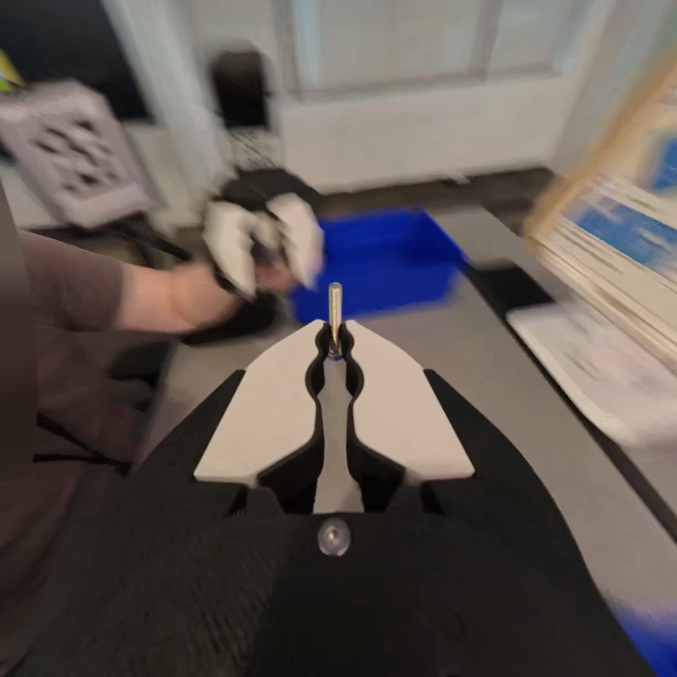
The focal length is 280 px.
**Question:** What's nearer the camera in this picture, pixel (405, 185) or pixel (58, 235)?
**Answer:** pixel (58, 235)

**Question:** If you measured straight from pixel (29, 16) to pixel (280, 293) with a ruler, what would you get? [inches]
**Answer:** approx. 50.7 inches

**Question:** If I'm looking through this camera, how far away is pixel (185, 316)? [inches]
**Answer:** approx. 19.1 inches

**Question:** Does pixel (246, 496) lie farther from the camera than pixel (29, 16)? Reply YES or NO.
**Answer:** NO

